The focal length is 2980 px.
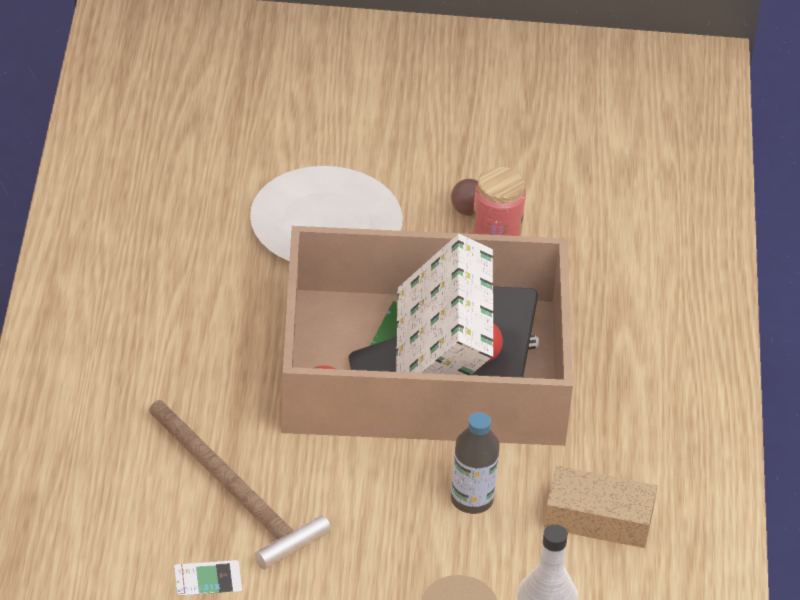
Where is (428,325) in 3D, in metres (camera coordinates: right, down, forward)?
(0.040, 0.036, 4.182)

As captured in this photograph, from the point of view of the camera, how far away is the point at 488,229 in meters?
4.408

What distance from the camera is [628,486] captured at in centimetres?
407.5

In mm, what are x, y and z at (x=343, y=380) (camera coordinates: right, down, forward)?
(-78, 111, 4108)

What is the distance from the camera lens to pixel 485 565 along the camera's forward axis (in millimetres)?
4025

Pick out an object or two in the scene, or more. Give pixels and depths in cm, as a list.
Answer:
- plate (321, 204): 452.4 cm
- bottle (475, 466): 402.5 cm

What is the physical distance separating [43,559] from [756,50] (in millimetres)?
2421

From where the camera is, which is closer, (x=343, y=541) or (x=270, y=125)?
(x=343, y=541)

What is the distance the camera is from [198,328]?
4324mm

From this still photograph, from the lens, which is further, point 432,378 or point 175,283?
point 175,283

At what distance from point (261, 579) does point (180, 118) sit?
3.122 ft

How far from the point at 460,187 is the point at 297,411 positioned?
0.528m

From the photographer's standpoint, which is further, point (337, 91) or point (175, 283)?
point (337, 91)

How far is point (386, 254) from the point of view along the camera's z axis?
170.71 inches

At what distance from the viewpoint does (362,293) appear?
4.390 meters

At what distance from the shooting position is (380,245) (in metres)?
4.324

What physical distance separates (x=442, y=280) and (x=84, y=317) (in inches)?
21.13

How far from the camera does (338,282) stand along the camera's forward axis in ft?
14.358
